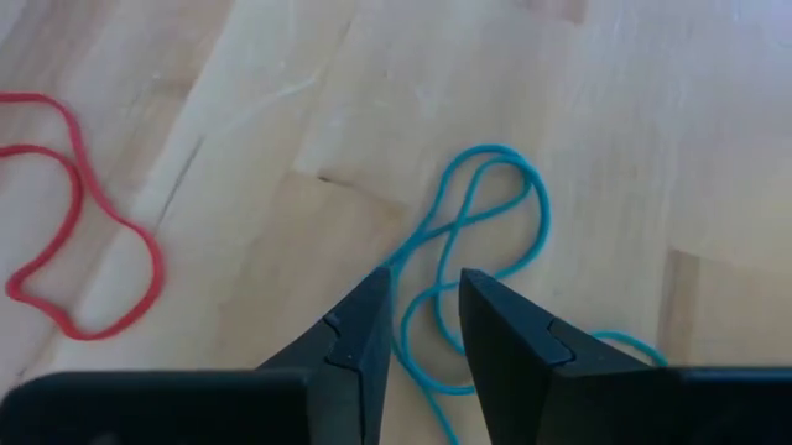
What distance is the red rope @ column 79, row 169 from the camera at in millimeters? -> That's 138 millimetres.
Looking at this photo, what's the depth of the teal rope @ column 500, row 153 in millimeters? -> Close to 142 millimetres.
